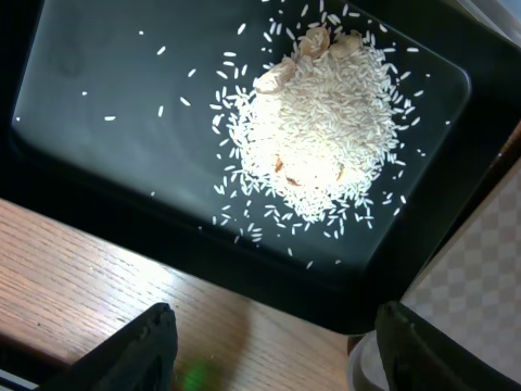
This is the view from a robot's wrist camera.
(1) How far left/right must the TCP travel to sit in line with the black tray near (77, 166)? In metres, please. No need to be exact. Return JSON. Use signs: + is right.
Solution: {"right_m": -0.12}
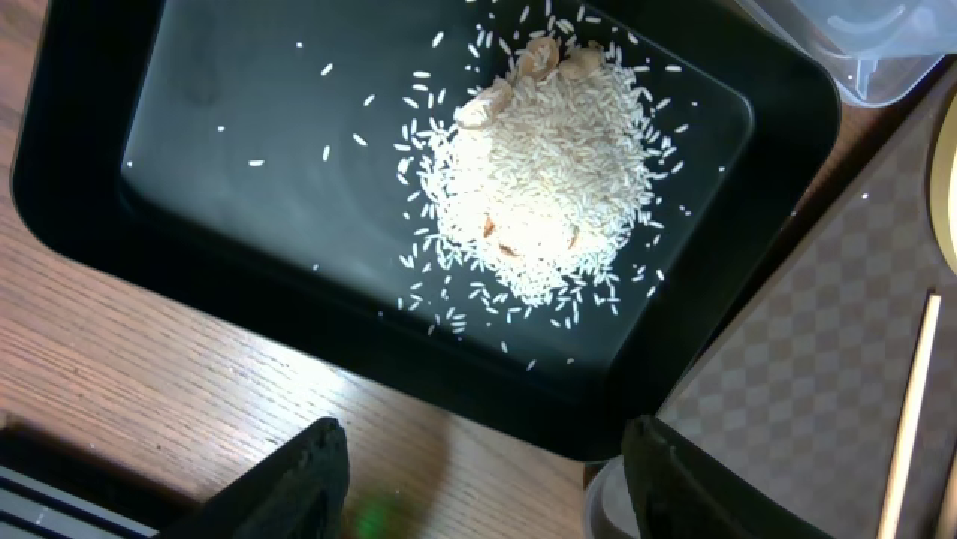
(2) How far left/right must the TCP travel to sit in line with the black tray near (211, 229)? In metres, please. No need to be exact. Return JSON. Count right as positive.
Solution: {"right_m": -0.12}
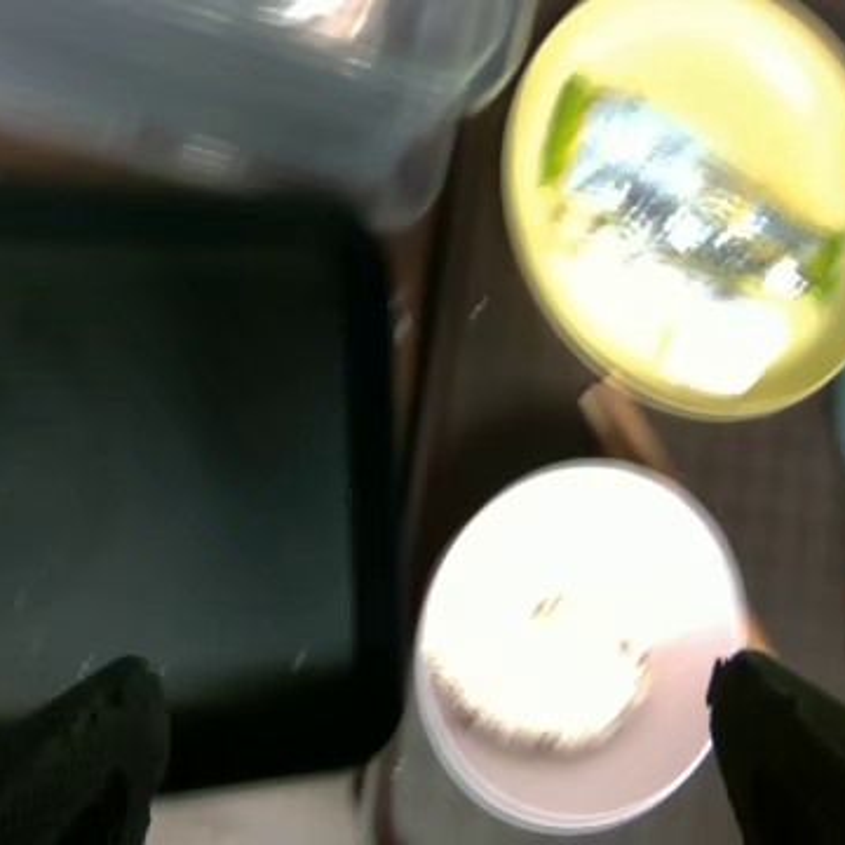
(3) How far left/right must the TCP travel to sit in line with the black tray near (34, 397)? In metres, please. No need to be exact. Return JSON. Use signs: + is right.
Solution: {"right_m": -0.13}
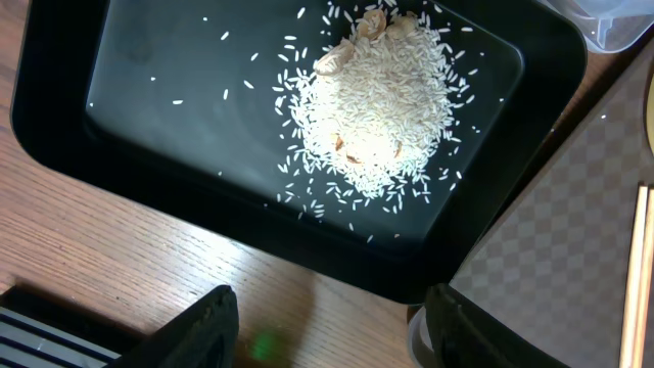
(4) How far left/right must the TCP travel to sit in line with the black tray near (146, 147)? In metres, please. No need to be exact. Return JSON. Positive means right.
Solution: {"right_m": -0.12}
